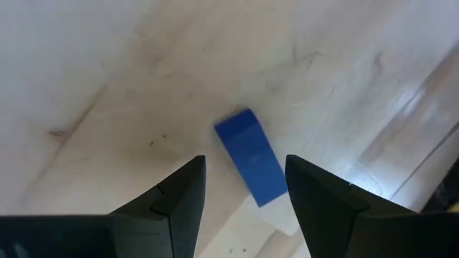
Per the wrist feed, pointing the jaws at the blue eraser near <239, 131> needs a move up.
